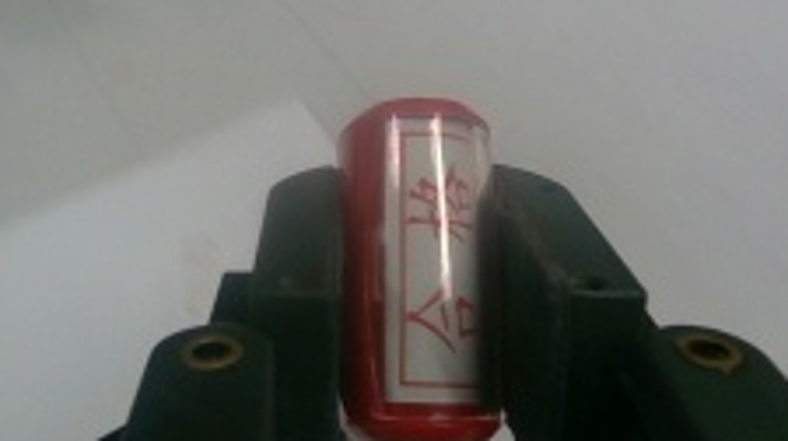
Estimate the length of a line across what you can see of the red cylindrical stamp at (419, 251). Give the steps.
Actual size ≈ 4.4 cm
Endpoints: (417, 99), (422, 438)
Size in the image = √((422 − 417)² + (438 − 99)²) = 339 px
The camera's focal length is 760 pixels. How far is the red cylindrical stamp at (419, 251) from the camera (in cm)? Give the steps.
Depth = focal length × actual size / size in the image = 760 × 4.4 / 339 = 9.9 cm
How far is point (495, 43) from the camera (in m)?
0.336
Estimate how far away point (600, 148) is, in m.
0.299
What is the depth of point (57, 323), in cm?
24.8
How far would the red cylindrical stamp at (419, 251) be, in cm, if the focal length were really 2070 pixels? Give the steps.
Depth = focal length × actual size / size in the image = 2070 × 4.4 / 339 = 26.9 cm
